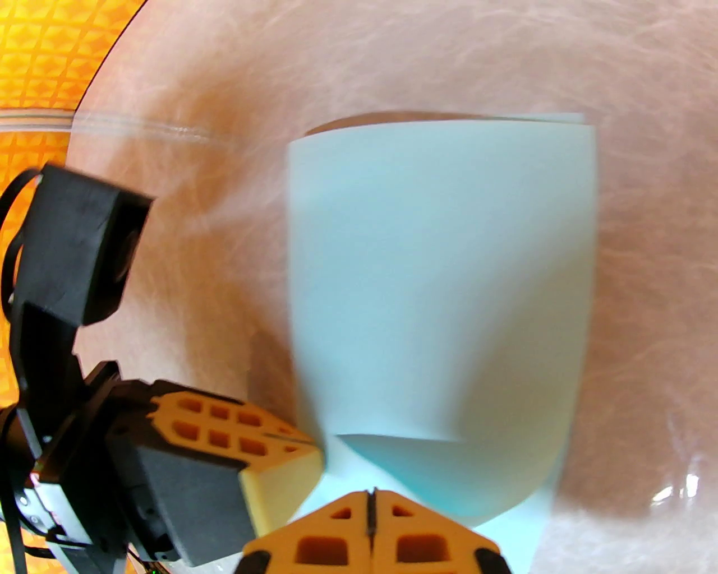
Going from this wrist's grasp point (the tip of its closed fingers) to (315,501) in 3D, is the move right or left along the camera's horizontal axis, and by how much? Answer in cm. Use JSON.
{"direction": "left", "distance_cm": 2.2}

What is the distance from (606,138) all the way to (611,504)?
10.0 centimetres

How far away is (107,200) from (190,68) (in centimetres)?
16.1

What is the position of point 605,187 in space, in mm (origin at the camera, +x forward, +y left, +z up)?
(75, -60, 30)

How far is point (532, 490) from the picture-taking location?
3.61 inches

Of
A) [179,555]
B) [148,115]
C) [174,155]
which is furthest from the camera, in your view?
[148,115]

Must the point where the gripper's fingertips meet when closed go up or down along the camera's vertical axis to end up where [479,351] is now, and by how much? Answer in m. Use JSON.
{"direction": "up", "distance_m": 0.037}

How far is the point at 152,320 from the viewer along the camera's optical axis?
0.215 m

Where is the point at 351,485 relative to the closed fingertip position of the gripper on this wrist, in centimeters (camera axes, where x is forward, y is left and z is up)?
(4.1, 0.6, -1.8)

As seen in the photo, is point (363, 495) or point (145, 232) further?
point (145, 232)

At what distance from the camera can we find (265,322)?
0.148 metres

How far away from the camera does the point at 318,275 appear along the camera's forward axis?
12.9 cm

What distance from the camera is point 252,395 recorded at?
158 millimetres

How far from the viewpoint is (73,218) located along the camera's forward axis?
0.075 metres

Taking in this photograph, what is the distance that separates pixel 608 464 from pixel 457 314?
0.063 metres

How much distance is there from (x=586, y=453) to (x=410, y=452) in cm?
5.6

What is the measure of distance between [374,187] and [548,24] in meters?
0.078

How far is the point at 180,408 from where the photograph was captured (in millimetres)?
120

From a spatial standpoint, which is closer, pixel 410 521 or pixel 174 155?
pixel 410 521

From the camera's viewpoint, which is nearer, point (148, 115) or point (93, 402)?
point (93, 402)

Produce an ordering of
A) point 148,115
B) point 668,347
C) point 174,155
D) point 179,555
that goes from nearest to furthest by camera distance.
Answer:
point 668,347 → point 179,555 → point 174,155 → point 148,115

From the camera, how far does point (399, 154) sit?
0.350 ft

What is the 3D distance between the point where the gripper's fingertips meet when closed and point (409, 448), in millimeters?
28

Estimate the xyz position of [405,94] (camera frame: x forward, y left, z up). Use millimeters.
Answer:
(103, -13, 66)

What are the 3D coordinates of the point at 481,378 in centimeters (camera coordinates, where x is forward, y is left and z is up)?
(9.9, -3.3, -2.0)

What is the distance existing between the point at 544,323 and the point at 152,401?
0.129m

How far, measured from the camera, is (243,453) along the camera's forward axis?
0.110m
